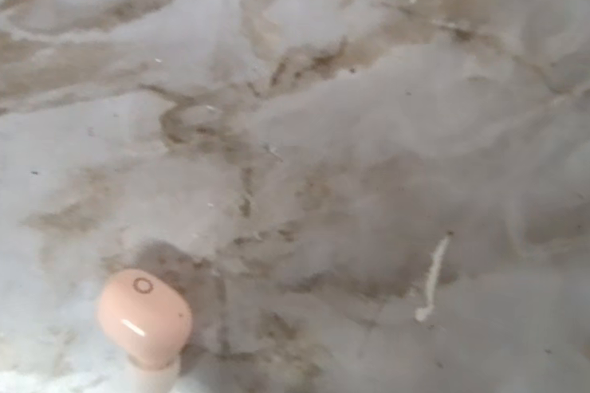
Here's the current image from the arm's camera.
gripper opening for the loose earbud (cm) = 2.4
